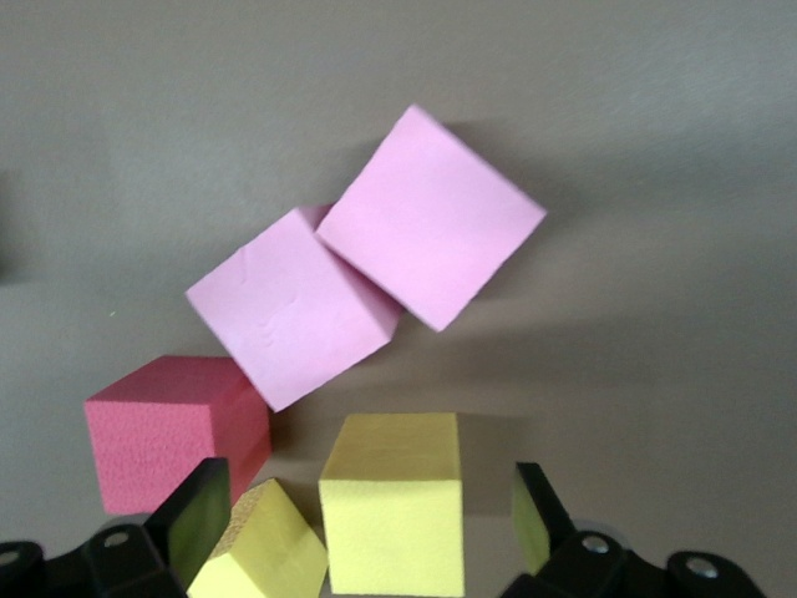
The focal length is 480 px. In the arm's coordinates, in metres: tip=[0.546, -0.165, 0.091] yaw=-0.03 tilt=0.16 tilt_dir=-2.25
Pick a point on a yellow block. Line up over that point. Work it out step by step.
Yellow block: at (392, 498)
Spot straight below the gripper: (401, 379)
Error right in the picture ≈ 0.003 m
Error up in the picture ≈ -0.029 m
Picture right, in the arm's axes = (cos(yaw), sin(yaw)) = (cos(-0.03), sin(-0.03)) = (1.000, -0.030)
Picture up, in the arm's axes = (-sin(yaw), cos(yaw)) = (0.030, 1.000)
Move = error right × picture right + error up × picture up = 0.003 × (1.000, -0.030) + (-0.029) × (0.030, 1.000) = (0.002, -0.029) m
Goal = tip + move = (0.546, -0.165) + (0.002, -0.029) = (0.548, -0.194) m
Length of the move = √(0.002² + (-0.029)²) = 0.029 m
Lined up before the move (within 0.02 m)? 0.029 ≥ 0.02, so no
